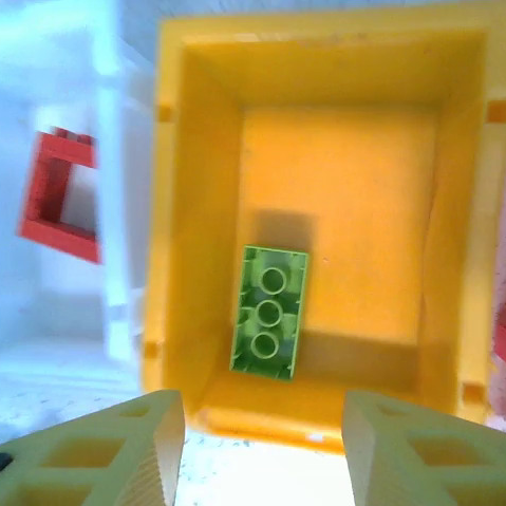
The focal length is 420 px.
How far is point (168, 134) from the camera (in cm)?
15.1
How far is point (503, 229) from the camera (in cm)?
19.6
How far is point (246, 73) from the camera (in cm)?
16.9
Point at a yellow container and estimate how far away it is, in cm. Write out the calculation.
Location: (466, 210)
Opposite edges: (154, 211), (494, 230)
Size in pixels = √((494 − 154)² + (230 − 211)²) = 341 px
True size ≈ 11.5 cm
Depth = focal length × true size ÷ size in pixels = 420 × 11.5 ÷ 341 = 14.2 cm
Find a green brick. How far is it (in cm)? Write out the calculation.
Location: (270, 311)
Opposite edges: (261, 375), (277, 247)
Size in pixels = √((277 − 261)² + (375 − 247)²) = 129 px
True size ≈ 6.3 cm
Depth = focal length × true size ÷ size in pixels = 420 × 6.3 ÷ 129 = 20.5 cm
